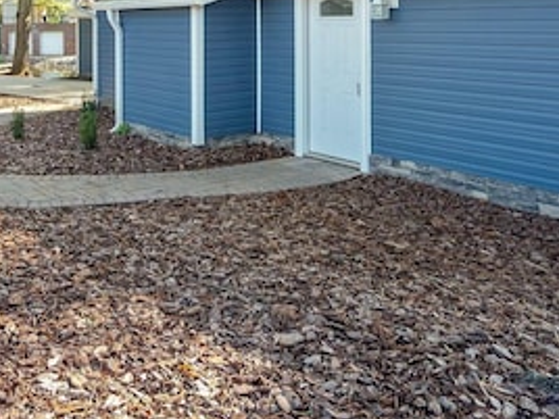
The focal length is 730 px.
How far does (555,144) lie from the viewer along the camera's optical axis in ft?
22.4

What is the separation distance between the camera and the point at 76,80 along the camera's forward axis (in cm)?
2138

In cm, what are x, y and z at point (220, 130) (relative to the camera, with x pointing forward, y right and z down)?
(967, -80, -106)

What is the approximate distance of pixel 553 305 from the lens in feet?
15.5

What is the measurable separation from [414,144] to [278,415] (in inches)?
209

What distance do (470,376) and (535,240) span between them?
293 cm

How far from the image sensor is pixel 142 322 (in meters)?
4.01

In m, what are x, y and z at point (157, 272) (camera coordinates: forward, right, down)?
(4.87, -0.82, 0.41)

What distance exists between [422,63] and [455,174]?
1200 millimetres

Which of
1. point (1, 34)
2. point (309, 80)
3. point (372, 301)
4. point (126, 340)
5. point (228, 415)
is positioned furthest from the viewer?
point (1, 34)

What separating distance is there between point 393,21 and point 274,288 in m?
4.37

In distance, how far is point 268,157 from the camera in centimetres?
937

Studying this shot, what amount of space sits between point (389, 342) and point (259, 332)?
0.66m

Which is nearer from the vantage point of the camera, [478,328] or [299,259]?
[478,328]

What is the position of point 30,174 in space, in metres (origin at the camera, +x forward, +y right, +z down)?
(7.97, -2.82, -0.39)

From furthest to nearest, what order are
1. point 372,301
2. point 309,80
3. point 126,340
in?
point 309,80 → point 372,301 → point 126,340

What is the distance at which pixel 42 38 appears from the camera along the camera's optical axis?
1280 inches

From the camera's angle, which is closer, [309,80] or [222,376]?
[222,376]

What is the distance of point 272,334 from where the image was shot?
397cm

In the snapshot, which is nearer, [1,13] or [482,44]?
[482,44]

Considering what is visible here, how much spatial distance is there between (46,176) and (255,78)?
331cm

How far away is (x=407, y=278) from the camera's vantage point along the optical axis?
5.06 metres

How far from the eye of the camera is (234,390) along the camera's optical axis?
11.0 feet
